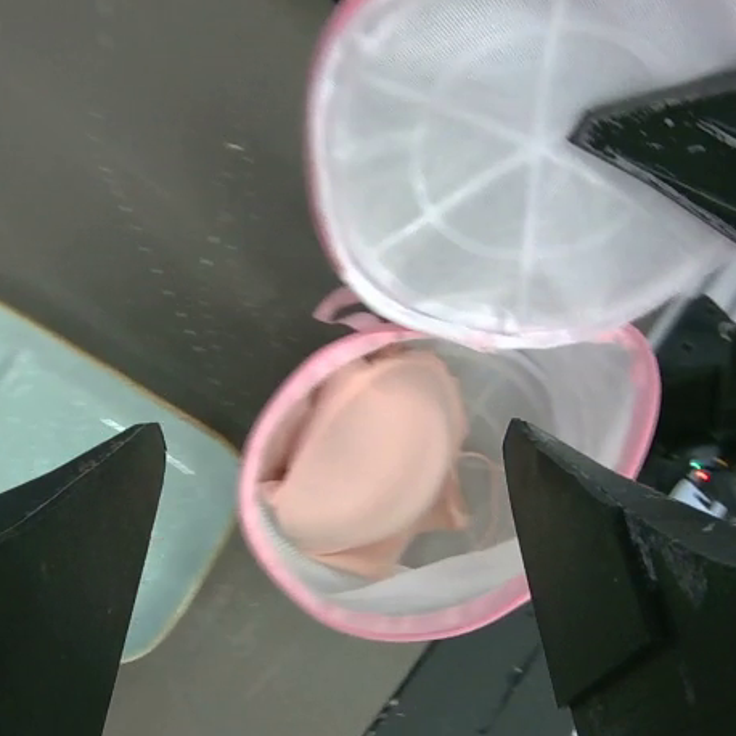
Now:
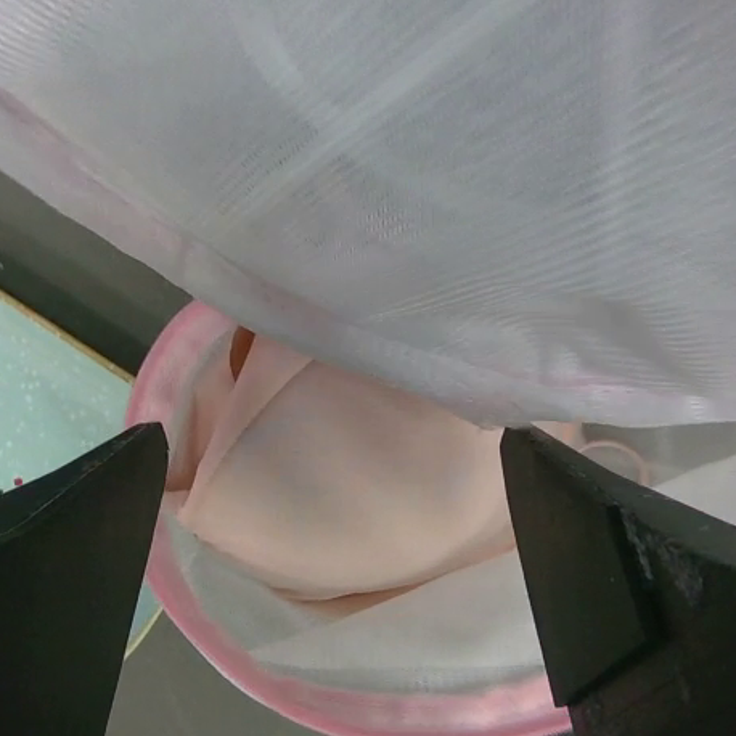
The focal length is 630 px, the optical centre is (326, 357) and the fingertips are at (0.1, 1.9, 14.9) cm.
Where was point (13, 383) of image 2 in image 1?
[68, 426]
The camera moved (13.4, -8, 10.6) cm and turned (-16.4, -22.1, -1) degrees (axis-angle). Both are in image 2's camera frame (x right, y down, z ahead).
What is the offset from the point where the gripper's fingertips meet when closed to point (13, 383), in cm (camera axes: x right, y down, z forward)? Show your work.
Same point in image 1: (68, 426)
Lens distortion: small
Corrected for the turn = (68, 426) rotated by (16.4, 22.1, 1) degrees = (325, 241)
Disparity in x = 325 - 13 = 312 px
Pixels from centre = 325 - 326 = -1 px
Depth = (focal length * move right - pixels from centre * move ahead) / disparity = (630 * 13.4 - (-1) * 10.6) / 312 = (8442 - (-10.6)) / 312 = 8452.6 / 312 = 27.1 cm
Right of the camera = (x - centre x) * depth / focal length = (13 - 326) * 27.1 / 630 = -13.5 cm
Down from the camera = (y - centre y) * depth / focal length = (383 - 357) * 27.1 / 630 = 1.1 cm
Offset = (right, down, depth) - fingertips = (-13.5, 1.1, 27.1) - (0.1, 1.9, 14.9) = (-13.6, -0.8, 12.2) cm
Between the fingers? no
